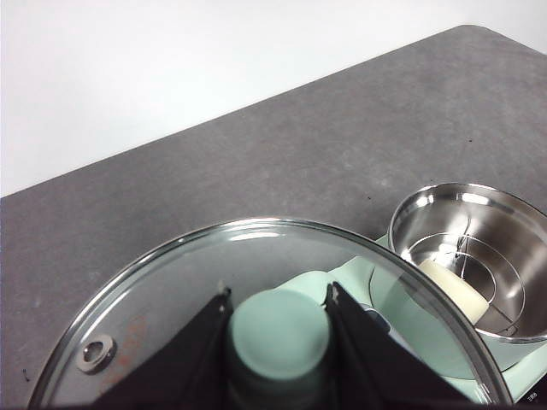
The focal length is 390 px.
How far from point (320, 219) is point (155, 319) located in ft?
1.26

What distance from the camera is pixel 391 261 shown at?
176 millimetres

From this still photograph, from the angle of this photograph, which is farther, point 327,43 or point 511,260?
point 327,43

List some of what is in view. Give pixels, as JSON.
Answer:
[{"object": "smooth bun", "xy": [451, 289]}]

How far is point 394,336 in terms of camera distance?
0.17 metres

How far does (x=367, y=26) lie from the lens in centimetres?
74.5

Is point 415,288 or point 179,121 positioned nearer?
point 415,288

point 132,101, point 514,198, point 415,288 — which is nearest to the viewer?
point 415,288

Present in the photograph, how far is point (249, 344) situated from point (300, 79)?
0.70 m

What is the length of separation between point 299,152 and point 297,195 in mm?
92

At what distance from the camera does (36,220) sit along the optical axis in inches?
20.87

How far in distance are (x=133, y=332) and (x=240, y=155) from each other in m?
0.48

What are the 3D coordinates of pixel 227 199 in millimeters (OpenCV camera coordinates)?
(-75, -8, 555)

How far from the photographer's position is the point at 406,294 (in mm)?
172

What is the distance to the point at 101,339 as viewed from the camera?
149 millimetres

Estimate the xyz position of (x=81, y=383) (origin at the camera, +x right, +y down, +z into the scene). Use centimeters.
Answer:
(-7.0, 6.3, 13.7)

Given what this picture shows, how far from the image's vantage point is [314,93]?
724mm

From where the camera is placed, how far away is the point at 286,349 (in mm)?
96
